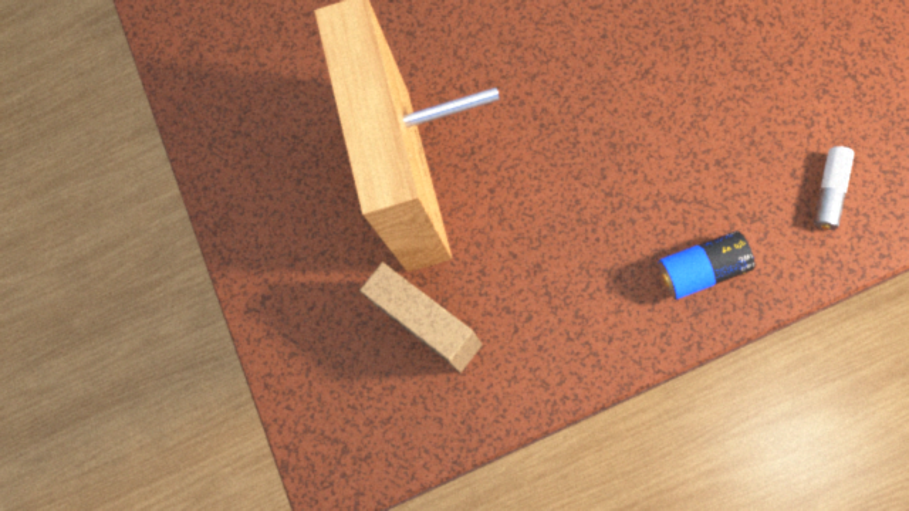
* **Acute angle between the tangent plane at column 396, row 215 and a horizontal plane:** 90°
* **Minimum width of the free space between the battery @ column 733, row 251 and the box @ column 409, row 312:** 11.8 centimetres
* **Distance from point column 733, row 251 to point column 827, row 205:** 6.8 centimetres
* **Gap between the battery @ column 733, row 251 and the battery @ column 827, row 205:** 4.6 centimetres
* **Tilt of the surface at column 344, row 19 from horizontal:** 0°
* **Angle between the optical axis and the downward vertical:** 18°
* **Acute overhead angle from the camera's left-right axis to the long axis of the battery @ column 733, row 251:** 20°
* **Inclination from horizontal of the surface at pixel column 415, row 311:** 0°
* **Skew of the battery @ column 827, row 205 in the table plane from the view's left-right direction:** 73°
